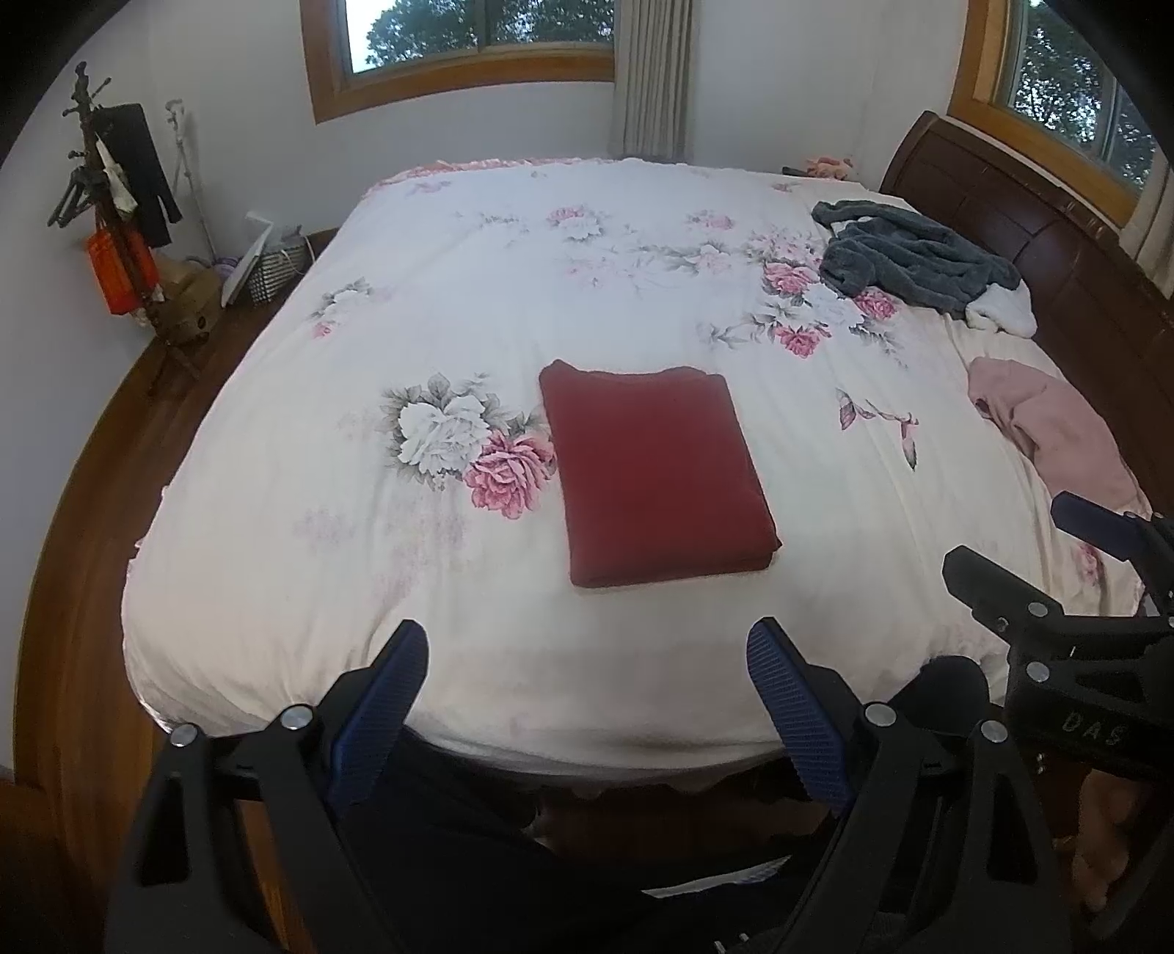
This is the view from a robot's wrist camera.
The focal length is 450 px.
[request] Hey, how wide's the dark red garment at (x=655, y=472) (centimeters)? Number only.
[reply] 22.7
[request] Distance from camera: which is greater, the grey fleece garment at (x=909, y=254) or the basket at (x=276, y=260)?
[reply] basket
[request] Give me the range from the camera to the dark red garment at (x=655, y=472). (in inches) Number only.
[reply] 19.9
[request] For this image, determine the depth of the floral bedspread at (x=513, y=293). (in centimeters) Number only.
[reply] 80.3
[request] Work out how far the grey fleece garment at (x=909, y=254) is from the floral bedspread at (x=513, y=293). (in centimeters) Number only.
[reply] 97.2
